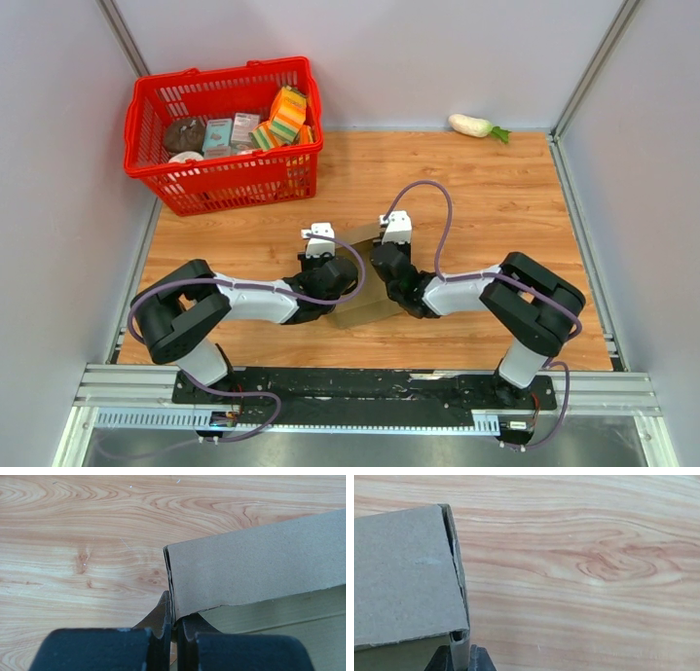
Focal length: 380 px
| distance from camera to the spot at pixel (413, 498) (inches) | 8.8 |
| the spot at pixel (563, 515) depth (inches) | 9.4 |
| the spot at pixel (663, 614) depth (inches) | 8.8 |
| the spot at pixel (372, 509) camera depth (inches) | 8.5 |
| direct distance the spot at pixel (563, 515)–the spot at pixel (522, 561) (inches) | 1.6 |
| the spot at pixel (526, 568) distance from viewpoint (inches) | 8.6 |
| the spot at pixel (522, 561) depth (inches) | 8.7 |
| Euclidean distance the spot at pixel (601, 501) to the spot at pixel (663, 614) (inches) | 3.0 |
